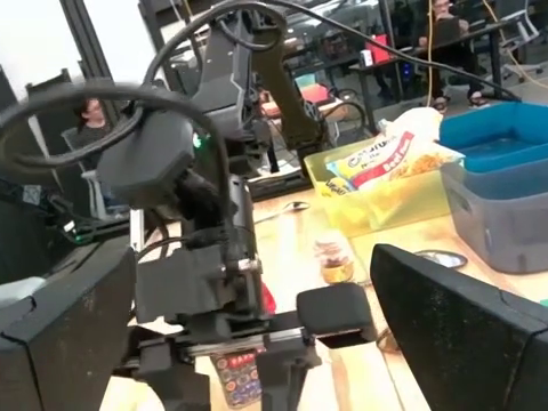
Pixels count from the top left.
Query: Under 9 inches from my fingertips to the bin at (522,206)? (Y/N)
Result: N
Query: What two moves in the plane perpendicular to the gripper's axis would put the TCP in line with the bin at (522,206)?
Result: right 9.9 inches, then down 2.4 inches
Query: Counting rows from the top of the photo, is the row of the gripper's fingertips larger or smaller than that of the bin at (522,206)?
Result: larger
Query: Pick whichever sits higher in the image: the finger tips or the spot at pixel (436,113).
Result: the spot at pixel (436,113)
